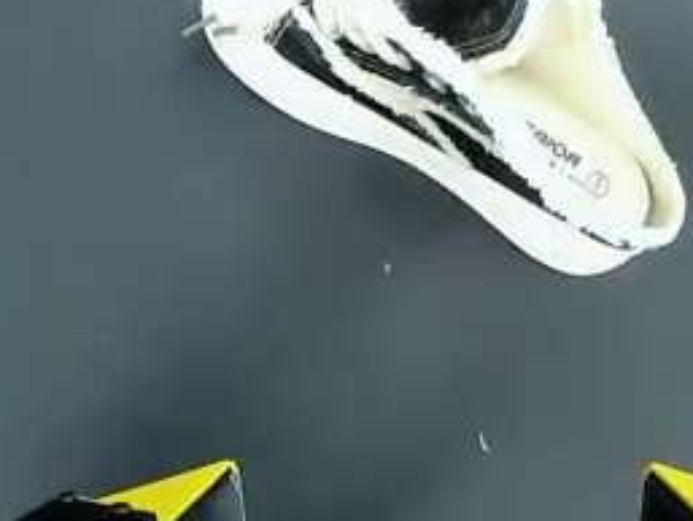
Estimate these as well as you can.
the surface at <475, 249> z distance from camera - 27.4 cm
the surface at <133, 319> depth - 25.1 cm
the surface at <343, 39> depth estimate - 22.0 cm
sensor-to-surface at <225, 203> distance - 26.6 cm
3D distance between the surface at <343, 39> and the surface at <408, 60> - 3.7 cm
